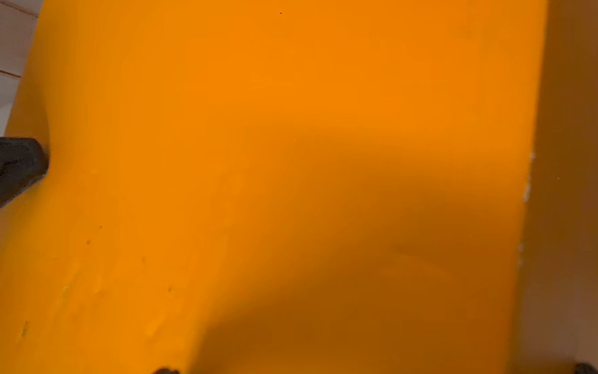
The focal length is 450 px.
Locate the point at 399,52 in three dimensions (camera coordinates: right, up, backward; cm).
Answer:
(1.7, 2.1, -7.4)

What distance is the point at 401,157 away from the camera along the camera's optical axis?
72 millimetres

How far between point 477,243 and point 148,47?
0.113 m

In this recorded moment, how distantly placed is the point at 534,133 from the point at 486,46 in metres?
0.014

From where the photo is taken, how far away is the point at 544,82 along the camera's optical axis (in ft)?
0.194

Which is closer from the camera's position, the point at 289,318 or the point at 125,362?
the point at 289,318

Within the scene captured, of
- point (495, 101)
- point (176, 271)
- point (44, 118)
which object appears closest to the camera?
point (495, 101)

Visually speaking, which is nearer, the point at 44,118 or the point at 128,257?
the point at 128,257

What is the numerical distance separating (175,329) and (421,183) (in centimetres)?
6.5

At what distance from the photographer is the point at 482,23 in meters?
0.064

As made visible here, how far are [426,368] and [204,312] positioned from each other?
0.051m

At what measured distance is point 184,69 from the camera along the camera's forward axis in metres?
0.123

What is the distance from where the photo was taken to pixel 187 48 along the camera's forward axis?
0.123 metres

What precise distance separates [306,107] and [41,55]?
0.162 m

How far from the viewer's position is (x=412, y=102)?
71mm

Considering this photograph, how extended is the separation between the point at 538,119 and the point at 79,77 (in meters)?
0.160

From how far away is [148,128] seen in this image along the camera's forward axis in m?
0.131

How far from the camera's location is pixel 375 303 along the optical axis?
7.4 centimetres

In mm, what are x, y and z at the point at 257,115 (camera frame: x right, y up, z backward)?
(-8, 15, -98)

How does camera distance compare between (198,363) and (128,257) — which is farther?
(128,257)

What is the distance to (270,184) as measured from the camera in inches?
3.65

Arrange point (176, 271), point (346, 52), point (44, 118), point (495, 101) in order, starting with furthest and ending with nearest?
point (44, 118) > point (176, 271) > point (346, 52) > point (495, 101)

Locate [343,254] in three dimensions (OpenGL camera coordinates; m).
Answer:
(0.008, -0.011, -0.079)
